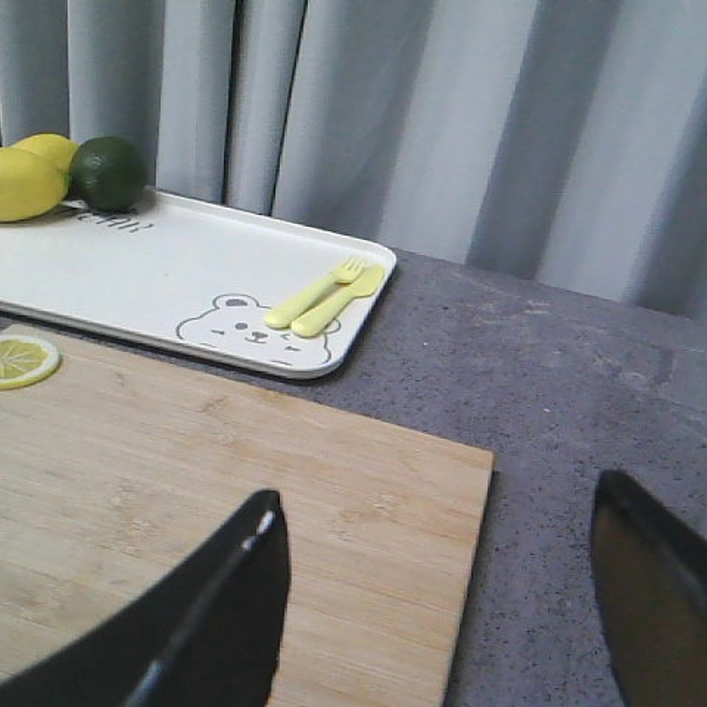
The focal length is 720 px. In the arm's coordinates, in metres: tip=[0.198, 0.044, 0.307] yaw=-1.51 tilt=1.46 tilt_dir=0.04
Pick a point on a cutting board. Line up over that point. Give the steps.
Cutting board: pixel (103, 467)
Where the gripper would land: below the picture
Error right in the picture: about -0.149 m
Error up in the picture: about 0.214 m
Picture right, in the arm's axes = (cos(yaw), sin(yaw)) = (cos(-1.51), sin(-1.51)) = (0.061, -0.998)
Picture up, in the arm's axes = (-sin(yaw), cos(yaw)) = (0.998, 0.061)
Move = error right * picture right + error up * picture up = -0.149 * (0.061, -0.998) + 0.214 * (0.998, 0.061) = (0.204, 0.162) m
Goal = tip + move = (0.198, 0.044) + (0.204, 0.162) = (0.402, 0.206) m
Distance to move = sqrt(0.204^2 + 0.162^2) = 0.260 m
Lined up before the move (within 0.02 m)? 0.260 >= 0.02, so no
